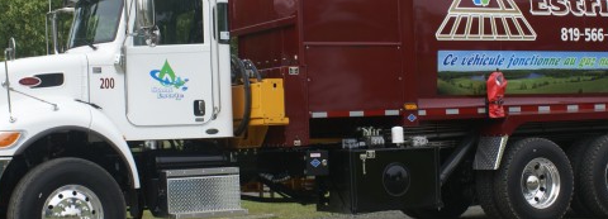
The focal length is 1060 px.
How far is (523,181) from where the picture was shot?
41.5 ft

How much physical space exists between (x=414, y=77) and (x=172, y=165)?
116 inches

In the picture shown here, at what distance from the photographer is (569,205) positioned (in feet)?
42.5

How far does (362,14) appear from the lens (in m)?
11.7

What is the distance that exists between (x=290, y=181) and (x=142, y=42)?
250cm

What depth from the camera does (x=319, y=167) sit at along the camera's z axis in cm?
1157

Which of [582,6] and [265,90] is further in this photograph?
[582,6]

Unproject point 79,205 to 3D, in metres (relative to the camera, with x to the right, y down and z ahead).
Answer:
(-2.13, 0.91, 10.09)

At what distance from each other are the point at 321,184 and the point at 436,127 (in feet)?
5.50

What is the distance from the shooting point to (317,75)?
11380 millimetres

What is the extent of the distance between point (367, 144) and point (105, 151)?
9.51 feet

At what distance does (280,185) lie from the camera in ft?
39.8

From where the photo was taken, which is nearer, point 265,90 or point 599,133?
point 265,90

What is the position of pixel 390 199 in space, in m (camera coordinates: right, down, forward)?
(0.96, 1.00, 11.72)

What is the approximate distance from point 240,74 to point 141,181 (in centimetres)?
158

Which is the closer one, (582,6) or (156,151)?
(156,151)

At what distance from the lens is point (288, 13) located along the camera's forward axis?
11.4 metres

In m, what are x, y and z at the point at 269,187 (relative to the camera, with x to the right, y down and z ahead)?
(-0.40, 0.91, 12.23)

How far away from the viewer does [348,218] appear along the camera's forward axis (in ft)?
49.5

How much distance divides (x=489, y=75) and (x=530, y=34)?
81cm

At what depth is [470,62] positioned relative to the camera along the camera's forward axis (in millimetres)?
12445
